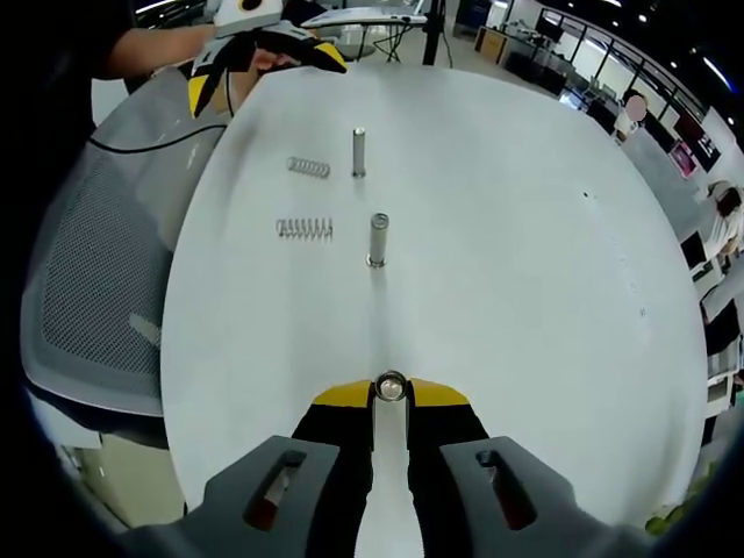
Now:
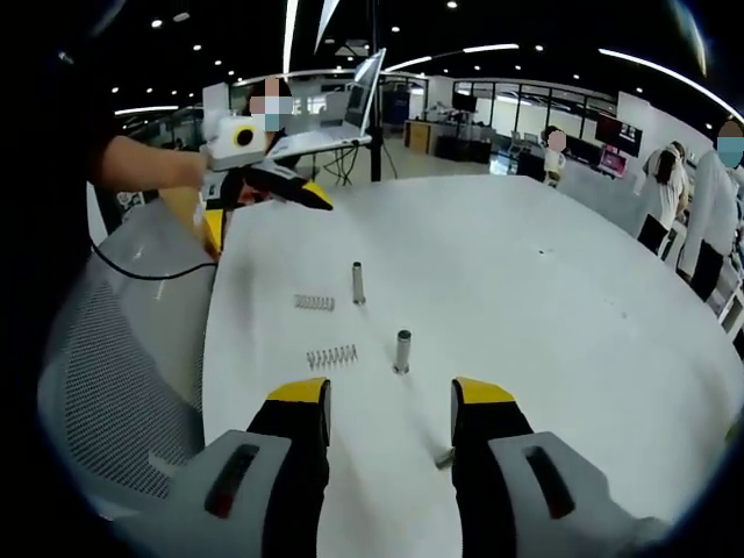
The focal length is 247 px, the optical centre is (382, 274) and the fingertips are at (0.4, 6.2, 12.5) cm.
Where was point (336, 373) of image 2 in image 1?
[305, 247]
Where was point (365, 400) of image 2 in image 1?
[324, 287]
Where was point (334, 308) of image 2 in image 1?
[328, 176]
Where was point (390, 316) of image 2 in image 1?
[385, 198]
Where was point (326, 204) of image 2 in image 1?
[339, 66]
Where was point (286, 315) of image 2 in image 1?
[275, 177]
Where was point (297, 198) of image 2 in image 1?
[312, 60]
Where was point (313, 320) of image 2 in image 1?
[301, 186]
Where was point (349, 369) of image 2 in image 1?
[319, 246]
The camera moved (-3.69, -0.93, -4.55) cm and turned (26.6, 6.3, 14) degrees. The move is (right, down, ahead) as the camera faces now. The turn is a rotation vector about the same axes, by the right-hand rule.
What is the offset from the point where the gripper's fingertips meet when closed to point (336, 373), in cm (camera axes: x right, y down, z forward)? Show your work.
In image 1: (305, 247)
Lens distortion: small
Without the rotation = (305, 247) rotated by (-26.6, -6.3, -14) degrees = (277, 393)
Shift in x = 277 - 336 = -59 px
Pixels from centre = 277 - 382 = -105 px
Depth = (focal length * move right - pixels from centre * move ahead) / shift = (247 * (-3.69) - (-105) * (-4.55)) / (-59) = (-911.43 - 477.75) / (-59) = -1389.18 / (-59) = 23.5 cm
Right of the camera ≈ -4.7 cm
Down from the camera ≈ 10.2 cm
Offset = (right, down, depth) - fingertips = (-4.7, 10.2, 23.5) - (0.4, 6.2, 12.5) = (-5.1, 4.0, 11.0) cm
Between the fingers? no
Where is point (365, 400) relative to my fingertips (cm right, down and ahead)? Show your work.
In image 1: (324, 287)
Lens distortion: small
Without the rotation = (324, 287) rotated by (-26.6, -6.3, -14) degrees = (304, 438)
Shift in x = 304 - 365 = -61 px
Pixels from centre = 304 - 382 = -78 px
Depth = (focal length * move right - pixels from centre * move ahead) / shift = (247 * (-3.69) - (-78) * (-4.55)) / (-61) = (-911.43 - 354.9) / (-61) = -1266.33 / (-61) = 20.8 cm
Right of the camera ≈ -1.6 cm
Down from the camera ≈ 11.8 cm
Offset = (right, down, depth) - fingertips = (-1.6, 11.8, 20.8) - (0.4, 6.2, 12.5) = (-2.0, 5.6, 8.3) cm
Between the fingers? no
